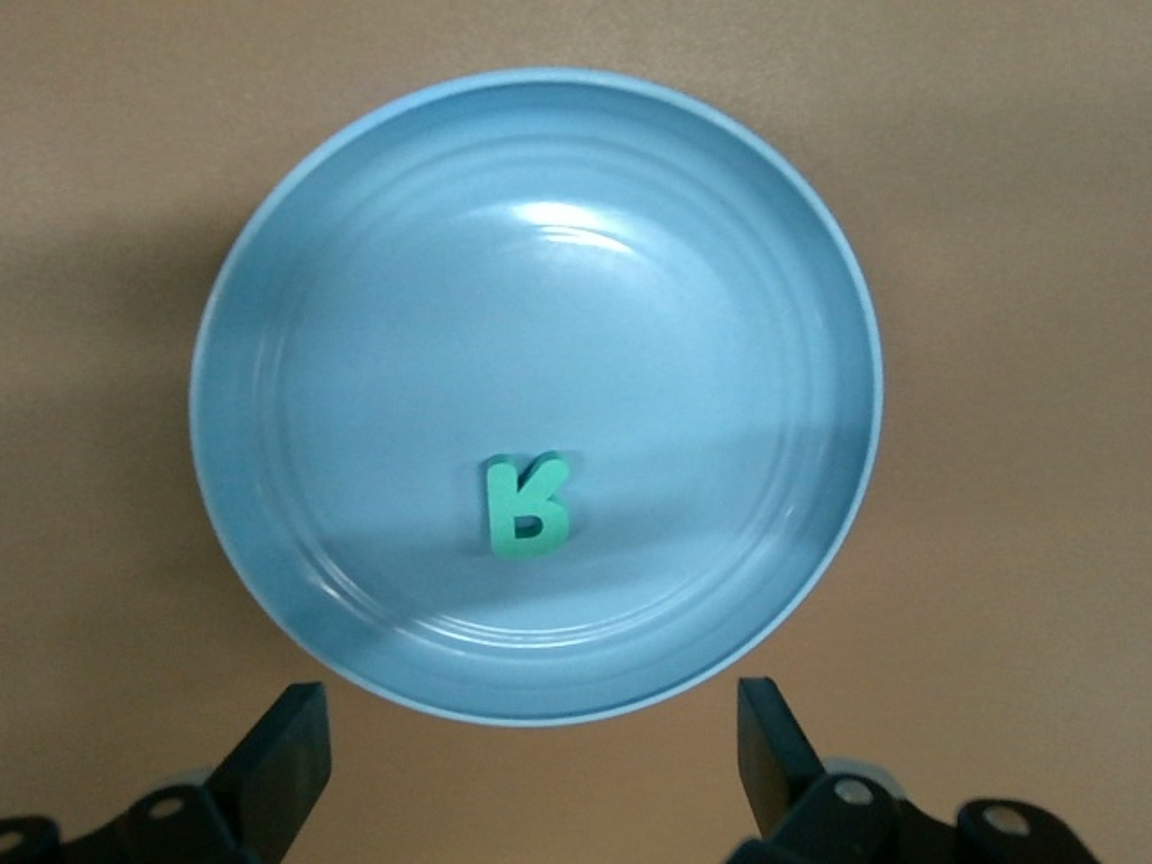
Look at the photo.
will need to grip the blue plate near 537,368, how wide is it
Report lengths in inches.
8 inches
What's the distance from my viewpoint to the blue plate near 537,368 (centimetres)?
21 centimetres
